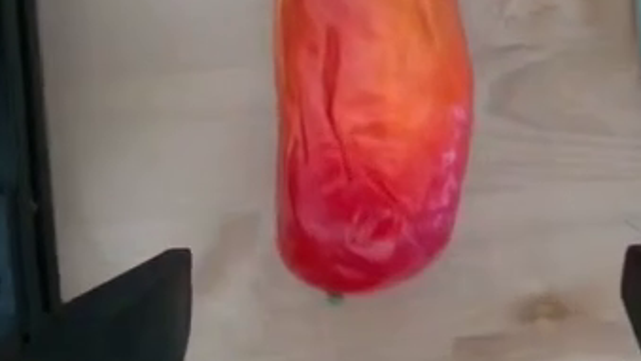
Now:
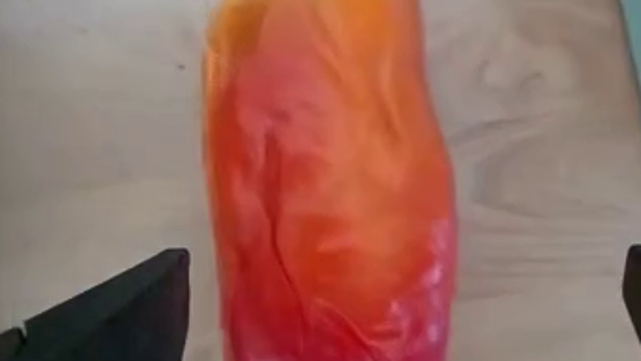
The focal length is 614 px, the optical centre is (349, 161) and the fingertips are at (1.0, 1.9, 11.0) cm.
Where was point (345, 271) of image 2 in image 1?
[382, 141]
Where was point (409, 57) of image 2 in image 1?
out of view
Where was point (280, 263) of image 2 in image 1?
[332, 130]
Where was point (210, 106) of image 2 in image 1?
[282, 1]
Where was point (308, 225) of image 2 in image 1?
[357, 101]
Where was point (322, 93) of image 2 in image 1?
out of view
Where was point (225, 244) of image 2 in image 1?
[289, 113]
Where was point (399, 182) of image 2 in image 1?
[431, 74]
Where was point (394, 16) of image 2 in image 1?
out of view
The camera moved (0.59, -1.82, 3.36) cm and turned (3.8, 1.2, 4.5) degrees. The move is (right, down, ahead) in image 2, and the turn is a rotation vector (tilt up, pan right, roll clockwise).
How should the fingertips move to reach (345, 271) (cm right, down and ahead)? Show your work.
Match in image 1: (382, 141)
Lens distortion: small
With the camera's turn undone = (382, 141) rotated by (-3.8, -1.2, -4.5) degrees = (369, 180)
Disparity in y = 180 - 271 = -91 px
Pixels from centre = 180 - 161 = 19 px
Depth = (focal length · move down - pixels from centre · move ahead) / disparity = (614 · (-1.82) - 19 · 3.36) / (-91) = (-1117.48 - 63.84) / (-91) = -1181.32 / (-91) = 13.0 cm
Right of the camera = (x - centre x) · depth / focal length = (345 - 349) · 13.0 / 614 = -0.1 cm
Down from the camera = (y - centre y) · depth / focal length = (271 - 161) · 13.0 / 614 = 2.3 cm
Offset = (right, down, depth) - fingertips = (-0.1, 2.3, 13.0) - (1.0, 1.9, 11.0) = (-1.1, 0.4, 2.0) cm
If I closed now, would that point be between the fingertips? no
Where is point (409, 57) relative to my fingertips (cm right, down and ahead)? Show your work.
Match in image 1: out of view, so can't triangulate
Depth by eye ≈ 14.0 cm
Right of the camera = (x - centre x) · depth / focal length = (409 - 349) · 14.0 / 614 = 1.4 cm
Down from the camera = (y - centre y) · depth / focal length = (57 - 161) · 14.0 / 614 = -2.4 cm
Offset = (right, down, depth) - fingertips = (1.4, -2.4, 14.0) - (1.0, 1.9, 11.0) = (0.4, -4.3, 3.0) cm
If I closed now, would that point be between the fingertips? no
